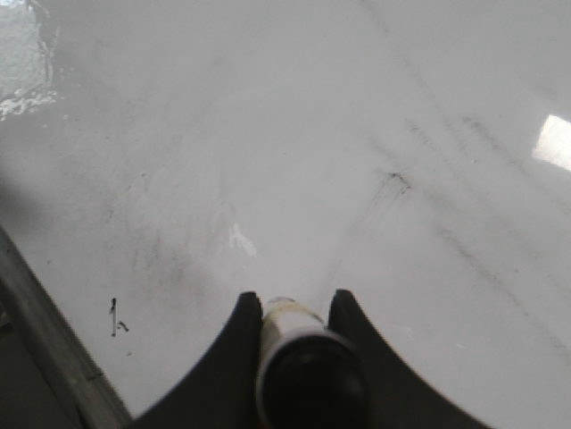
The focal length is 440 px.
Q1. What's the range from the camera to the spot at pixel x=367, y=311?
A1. 0.206 m

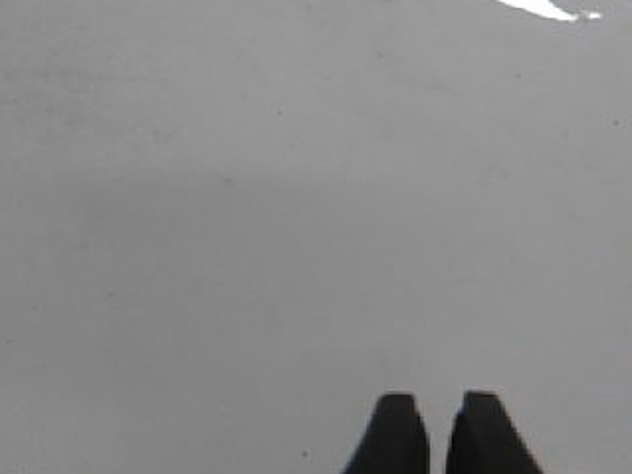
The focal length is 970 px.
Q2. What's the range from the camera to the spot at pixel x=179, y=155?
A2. 0.187 m

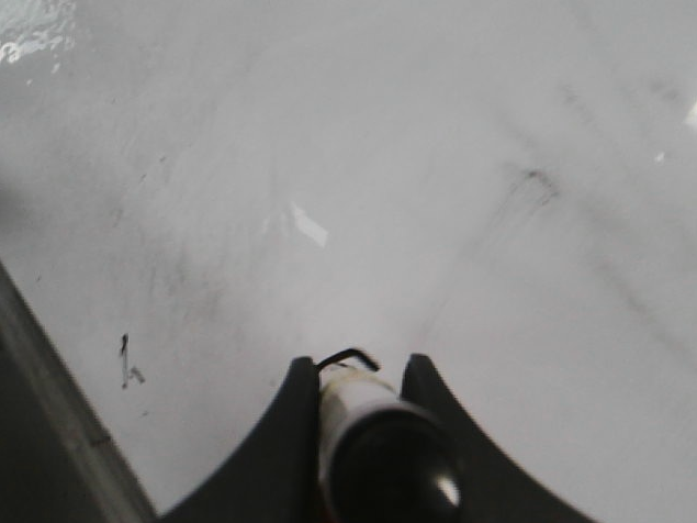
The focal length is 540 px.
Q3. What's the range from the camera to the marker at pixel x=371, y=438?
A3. 0.070 m

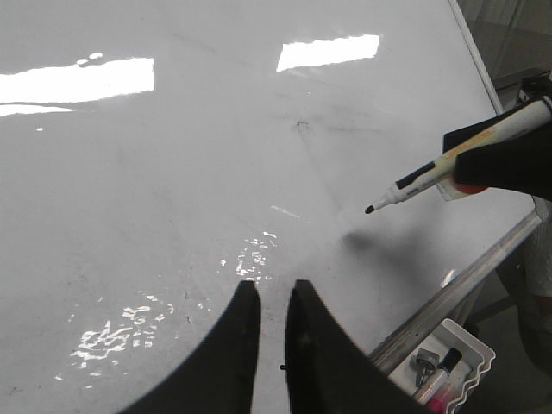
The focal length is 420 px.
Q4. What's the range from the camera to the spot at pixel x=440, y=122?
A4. 0.457 m

